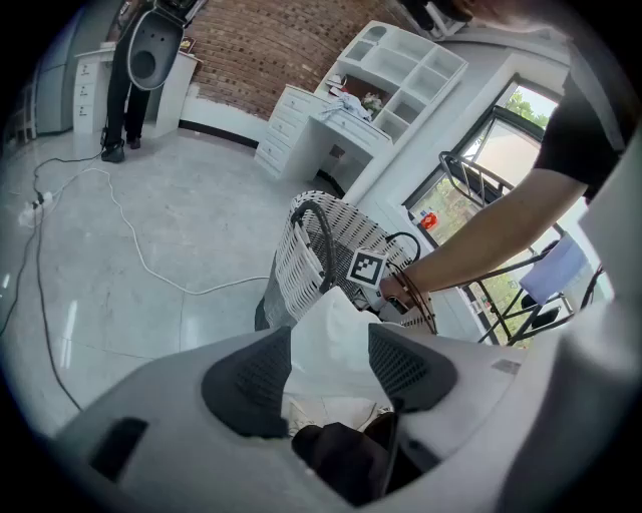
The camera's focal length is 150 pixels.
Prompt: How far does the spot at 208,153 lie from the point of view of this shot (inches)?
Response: It's roughly 36.3 in from the lens.

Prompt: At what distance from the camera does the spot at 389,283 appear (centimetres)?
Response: Depth: 27.2 cm.

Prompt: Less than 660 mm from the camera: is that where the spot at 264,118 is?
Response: no

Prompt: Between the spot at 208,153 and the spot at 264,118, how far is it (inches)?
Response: Looks like 32.7 in.

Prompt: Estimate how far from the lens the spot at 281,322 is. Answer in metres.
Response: About 0.274 m.

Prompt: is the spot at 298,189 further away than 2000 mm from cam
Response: no

